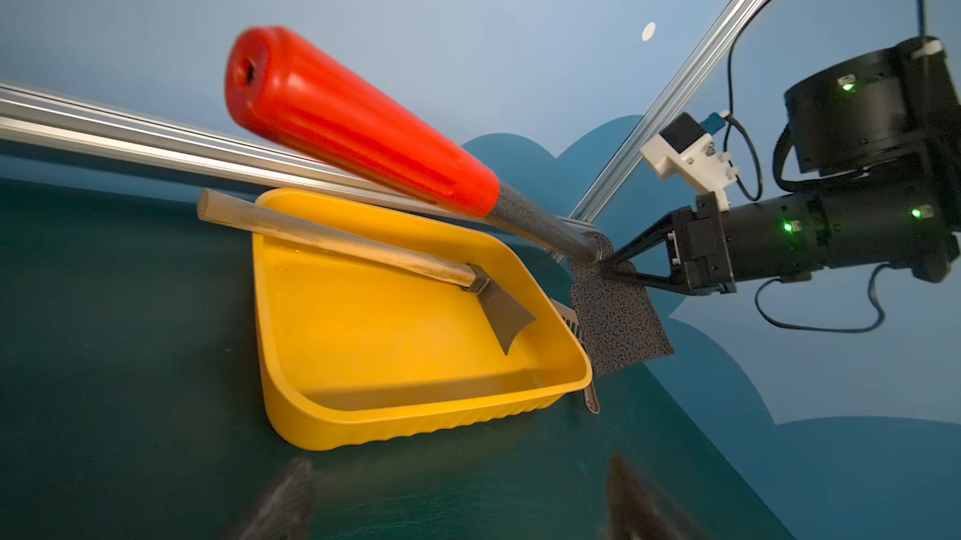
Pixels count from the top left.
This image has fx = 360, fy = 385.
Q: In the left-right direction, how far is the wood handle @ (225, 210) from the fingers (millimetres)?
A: Left by 173 millimetres.
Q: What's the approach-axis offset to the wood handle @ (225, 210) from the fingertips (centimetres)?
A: 19.3 centimetres.
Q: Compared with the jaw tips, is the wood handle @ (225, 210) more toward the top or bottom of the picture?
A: Top.
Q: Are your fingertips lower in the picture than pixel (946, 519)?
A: No.
